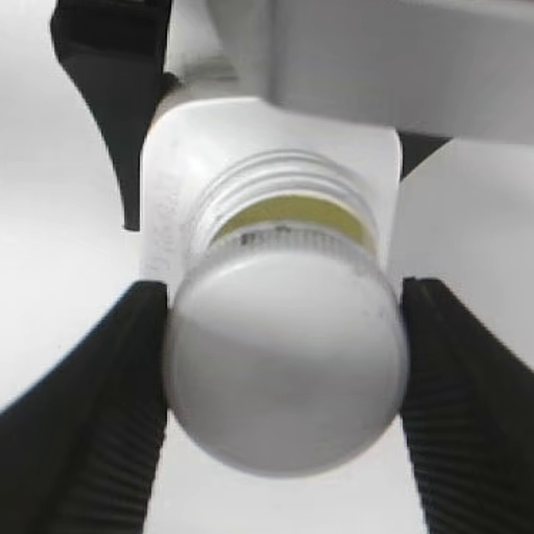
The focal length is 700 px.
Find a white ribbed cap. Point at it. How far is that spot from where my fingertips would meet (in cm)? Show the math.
Where the fingertips would meet: at (287, 333), depth ~ 12.1 cm
White ribbed cap: at (286, 354), depth ~ 11.0 cm
Forward = object depth - fingertip depth = 11.0 - 12.1 = -1.1 cm
Right of the fingertips ~ 0.0 cm
Down from the fingertips ~ 0.1 cm
Distance = sqrt(forward**2 + right**2 + down**2) = sqrt((-1.1)**2 + 0.0**2 + 0.1**2) = 1.1 cm
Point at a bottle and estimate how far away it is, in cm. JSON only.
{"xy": [270, 202], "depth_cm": 13.6}
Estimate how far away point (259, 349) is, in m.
0.11
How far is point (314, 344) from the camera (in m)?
0.11
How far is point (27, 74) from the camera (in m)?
0.24
